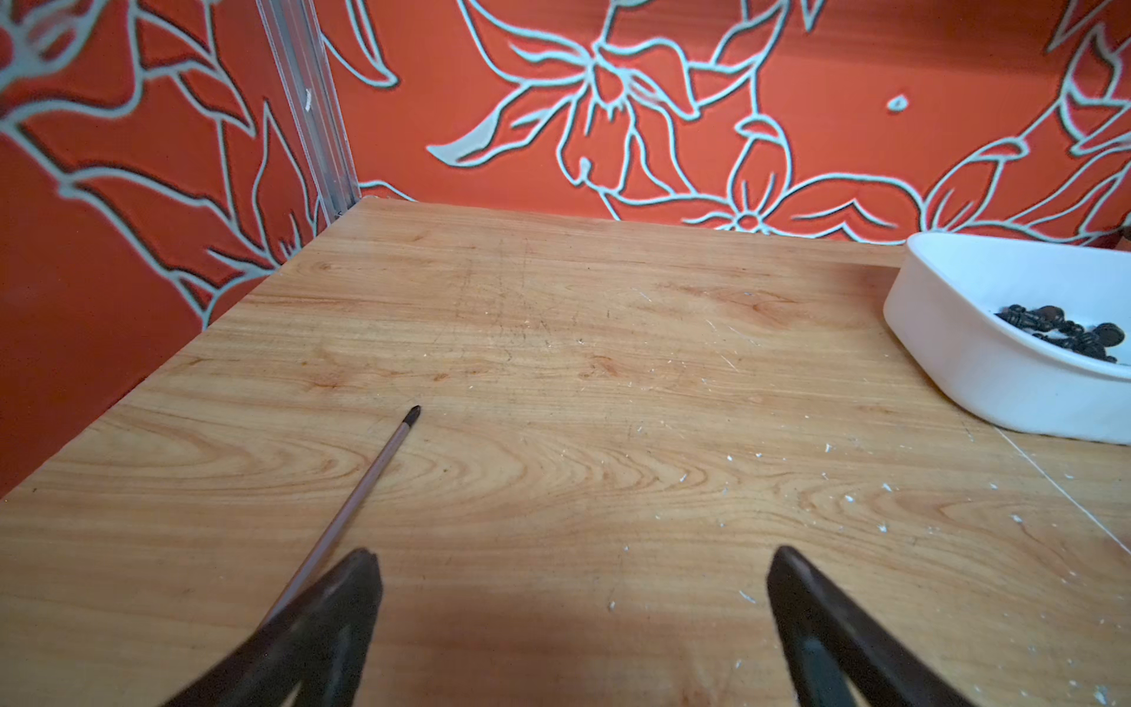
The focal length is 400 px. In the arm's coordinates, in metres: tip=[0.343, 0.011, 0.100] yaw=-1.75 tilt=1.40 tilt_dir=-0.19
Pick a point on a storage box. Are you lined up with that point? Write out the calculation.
Storage box: at (979, 379)
Going straight down, the gripper lands at: (560, 686)
Gap right in the picture: about 0.264 m
Gap up in the picture: about 0.141 m
Picture right, in the arm's axes = (cos(yaw), sin(yaw)) = (cos(-1.75), sin(-1.75)) = (-0.178, -0.984)
Picture up, in the arm's axes = (-sin(yaw), cos(yaw)) = (0.984, -0.178)
Move = gap right * picture right + gap up * picture up = 0.264 * (-0.178, -0.984) + 0.141 * (0.984, -0.178) = (0.092, -0.285) m
Target = tip + move = (0.343, 0.011) + (0.092, -0.285) = (0.435, -0.274) m
Distance to move = sqrt(0.092^2 + (-0.285)^2) = 0.299 m
Lined up (within 0.02 m)? 0.299 >= 0.02, so no
